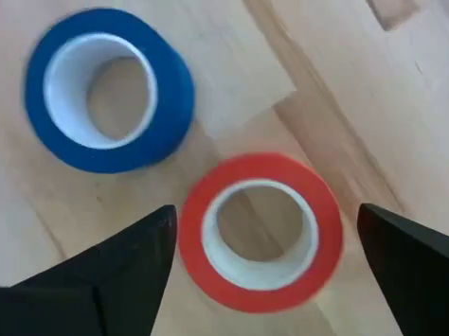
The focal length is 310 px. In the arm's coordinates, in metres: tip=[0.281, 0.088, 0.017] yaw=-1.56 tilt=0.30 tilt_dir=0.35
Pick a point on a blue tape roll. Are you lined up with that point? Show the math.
Blue tape roll: pixel (108, 23)
Spot straight below the gripper: (277, 205)
Error right in the picture ≈ -0.061 m
Error up in the picture ≈ 0.072 m
Picture right, in the arm's axes = (cos(yaw), sin(yaw)) = (cos(-1.56), sin(-1.56)) = (0.011, -1.000)
Picture up, in the arm's axes = (-sin(yaw), cos(yaw)) = (1.000, 0.011)
Move = error right * picture right + error up * picture up = -0.061 * (0.011, -1.000) + 0.072 * (1.000, 0.011) = (0.071, 0.062) m
Goal = tip + move = (0.281, 0.088) + (0.071, 0.062) = (0.352, 0.150) m
Length of the move = sqrt(0.071^2 + 0.062^2) = 0.094 m
Lined up (within 0.02 m)? 0.094 >= 0.02, so no
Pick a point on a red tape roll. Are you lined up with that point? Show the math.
Red tape roll: pixel (255, 287)
Spot straight below the gripper: (277, 205)
Error right in the picture ≈ -0.007 m
Error up in the picture ≈ -0.023 m
Picture right, in the arm's axes = (cos(yaw), sin(yaw)) = (cos(-1.56), sin(-1.56)) = (0.011, -1.000)
Picture up, in the arm's axes = (-sin(yaw), cos(yaw)) = (1.000, 0.011)
Move = error right * picture right + error up * picture up = -0.007 * (0.011, -1.000) + (-0.023) * (1.000, 0.011) = (-0.023, 0.007) m
Goal = tip + move = (0.281, 0.088) + (-0.023, 0.007) = (0.258, 0.095) m
Length of the move = sqrt((-0.023)^2 + 0.007^2) = 0.024 m
Lined up (within 0.02 m)? 0.024 >= 0.02, so no
